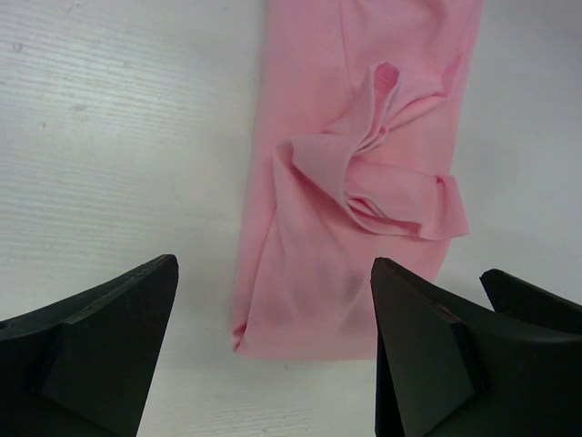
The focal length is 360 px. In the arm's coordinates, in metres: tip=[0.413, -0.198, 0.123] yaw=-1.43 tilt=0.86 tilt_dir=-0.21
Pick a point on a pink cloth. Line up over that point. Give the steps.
Pink cloth: at (388, 49)
Spot straight below the gripper: (224, 235)
Gap right in the picture ≈ 0.118 m
Gap up in the picture ≈ 0.134 m
Picture right, in the arm's axes = (cos(yaw), sin(yaw)) = (cos(-1.43), sin(-1.43)) = (0.140, -0.990)
Picture up, in the arm's axes = (-sin(yaw), cos(yaw)) = (0.990, 0.140)
Move = gap right · picture right + gap up · picture up = 0.118 · (0.140, -0.990) + 0.134 · (0.990, 0.140) = (0.149, -0.098) m
New position = tip + move = (0.413, -0.198) + (0.149, -0.098) = (0.562, -0.296) m
Distance to move = √(0.149² + (-0.098)²) = 0.178 m
Already lined up (within 0.02 m)? 0.178 ≥ 0.02, so no
